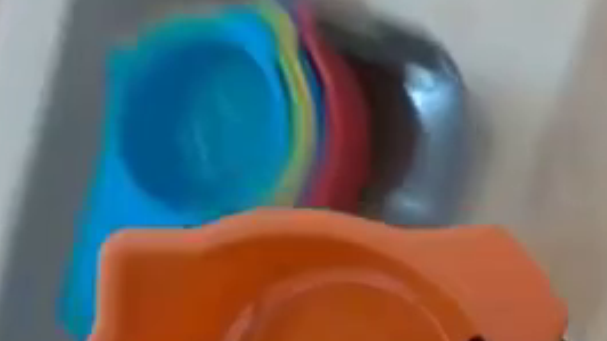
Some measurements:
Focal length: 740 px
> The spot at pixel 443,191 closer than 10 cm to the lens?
no
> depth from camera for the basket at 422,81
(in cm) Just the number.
29.9
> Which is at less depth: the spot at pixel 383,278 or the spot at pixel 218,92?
spot at pixel 383,278
